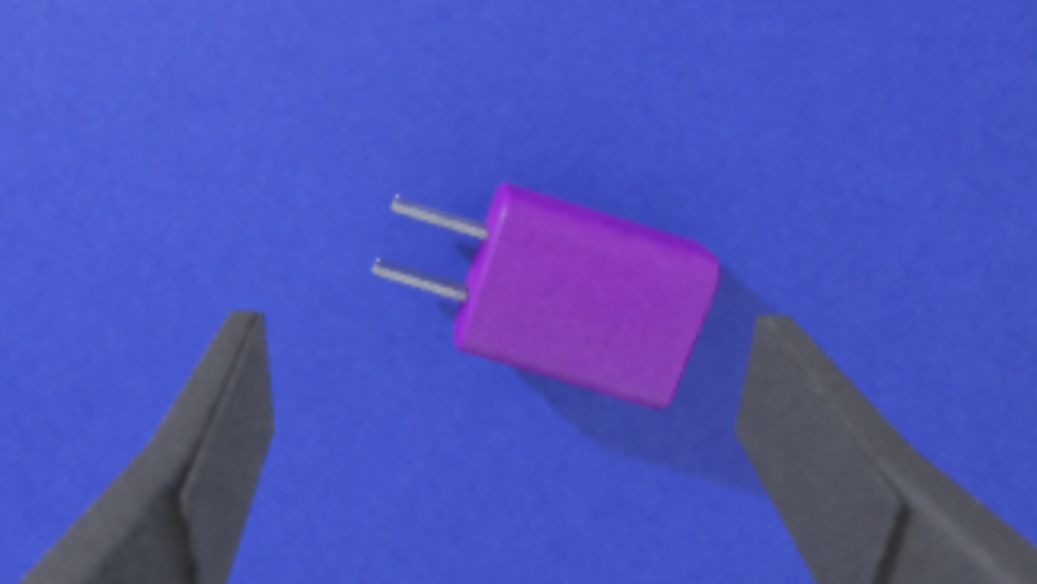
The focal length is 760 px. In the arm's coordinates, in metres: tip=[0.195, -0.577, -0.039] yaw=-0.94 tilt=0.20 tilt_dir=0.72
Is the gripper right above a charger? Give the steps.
Charger: pixel (575, 295)
Where the gripper would land: (496, 311)
Offset right in the image ≈ 0.014 m
Offset up in the image ≈ 0.002 m
Image right, in the arm's axes = (cos(yaw), sin(yaw)) = (cos(-0.94), sin(-0.94)) = (0.590, -0.808)
Image up, in the arm's axes = (-sin(yaw), cos(yaw)) = (0.808, 0.590)
Move = offset right × image right + offset up × image up = 0.014 × (0.590, -0.808) + 0.002 × (0.808, 0.590) = (0.010, -0.010) m
New position = tip + move = (0.195, -0.577) + (0.010, -0.010) = (0.205, -0.587) m
Distance to move = √(0.010² + (-0.010)²) = 0.014 m
Lined up (within 0.02 m)? 0.014 < 0.02, so yes
